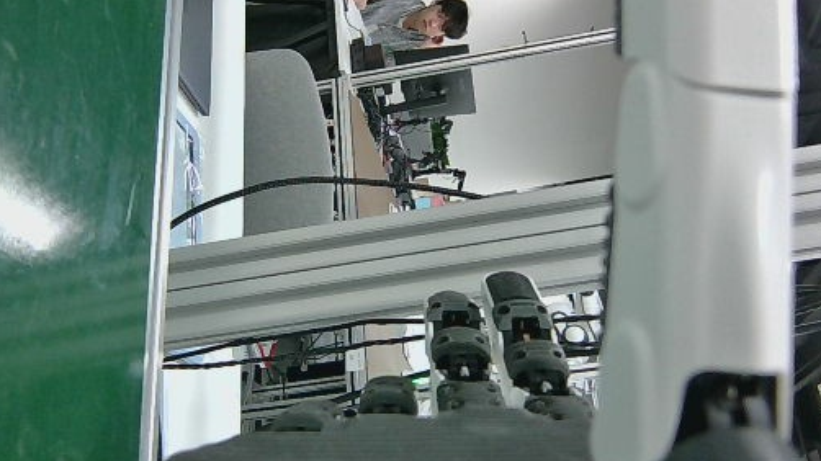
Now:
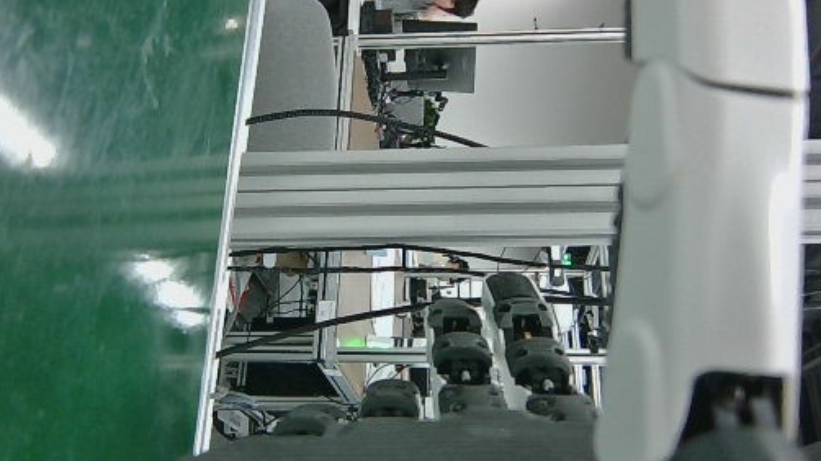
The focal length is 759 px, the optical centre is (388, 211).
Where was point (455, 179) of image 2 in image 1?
[420, 242]
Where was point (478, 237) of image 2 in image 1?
hidden
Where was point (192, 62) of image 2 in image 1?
[81, 189]
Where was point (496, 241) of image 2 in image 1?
hidden
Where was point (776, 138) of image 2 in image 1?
on the gripper
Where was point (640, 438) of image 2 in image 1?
on the gripper
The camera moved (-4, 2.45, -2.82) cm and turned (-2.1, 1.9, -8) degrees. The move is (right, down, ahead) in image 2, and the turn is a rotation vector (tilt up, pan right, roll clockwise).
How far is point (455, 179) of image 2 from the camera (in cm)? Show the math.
In image 1: (420, 242)
Lens distortion: small
With the camera's turn undone = (420, 242) rotated by (2.1, -1.9, 8) degrees = (392, 217)
Shift in x = 392 - 455 = -63 px
Pixels from centre = 392 - 388 = 4 px
Depth = (focal length * move right - pixels from centre * move ahead) / shift = (759 * (-4) - 4 * (-2.82)) / (-63) = (-3036 - (-11.28)) / (-63) = -3024.72 / (-63) = 48.0 cm
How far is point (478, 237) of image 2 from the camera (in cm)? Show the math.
In image 1: hidden, so can't triangulate
Depth by eye ≈ 48.5 cm
